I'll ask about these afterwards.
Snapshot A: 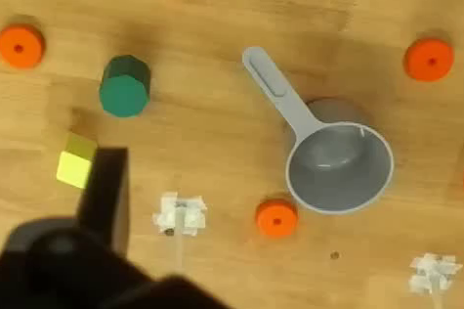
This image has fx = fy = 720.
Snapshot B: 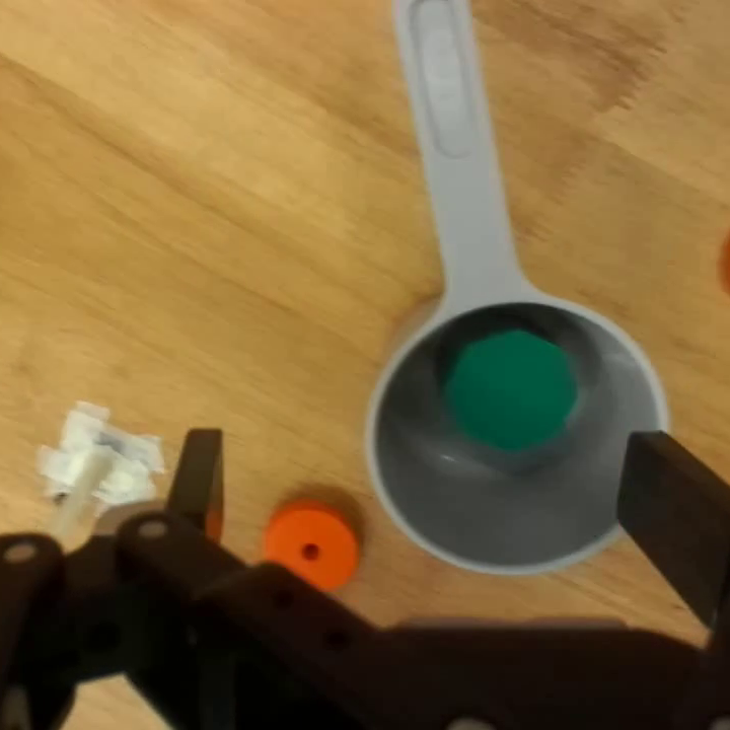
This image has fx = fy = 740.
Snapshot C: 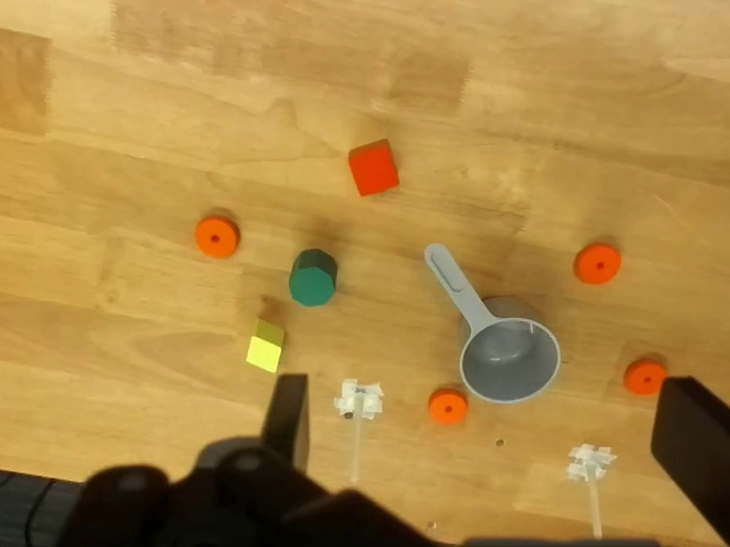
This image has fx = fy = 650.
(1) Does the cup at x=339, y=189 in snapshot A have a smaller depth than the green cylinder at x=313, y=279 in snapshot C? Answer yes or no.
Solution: no
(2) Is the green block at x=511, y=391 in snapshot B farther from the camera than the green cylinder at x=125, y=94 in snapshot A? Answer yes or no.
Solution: no
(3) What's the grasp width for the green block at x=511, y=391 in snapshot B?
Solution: 1.7in
